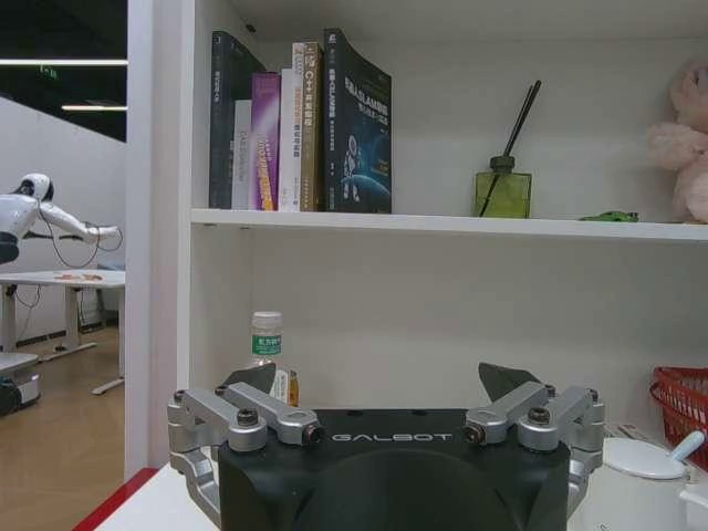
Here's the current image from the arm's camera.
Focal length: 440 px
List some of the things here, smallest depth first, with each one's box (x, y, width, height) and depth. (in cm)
- white pot: [569, 438, 139, 93], 42.1 cm
- white book: [292, 42, 13, 169], 50.0 cm
- brown book: [300, 42, 24, 169], 60.4 cm
- white book: [278, 69, 21, 142], 62.5 cm
- purple book: [250, 73, 31, 138], 62.6 cm
- dark blue book: [209, 31, 55, 178], 63.7 cm
- red plastic basket: [649, 367, 59, 103], 64.6 cm
- white book: [231, 100, 23, 110], 65.0 cm
- dark blue book: [324, 29, 68, 185], 66.6 cm
- green glass diffuser bottle: [473, 155, 59, 63], 72.9 cm
- white table: [0, 270, 125, 125], 291.8 cm

